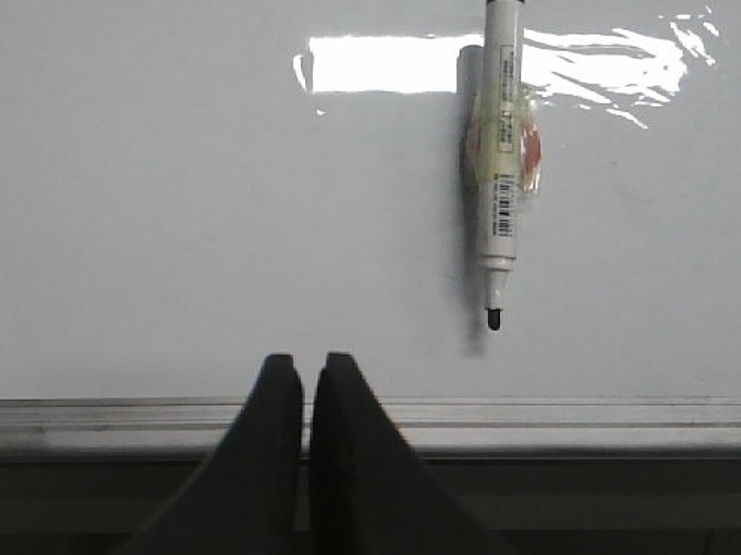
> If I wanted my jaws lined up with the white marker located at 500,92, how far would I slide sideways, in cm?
right: 7.8
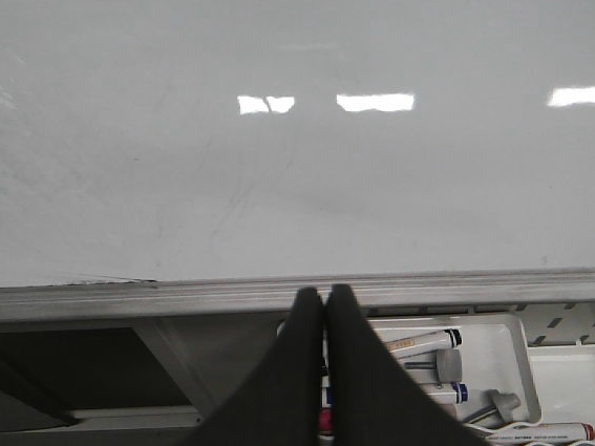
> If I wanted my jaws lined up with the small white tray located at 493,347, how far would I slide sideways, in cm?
right: 14.1
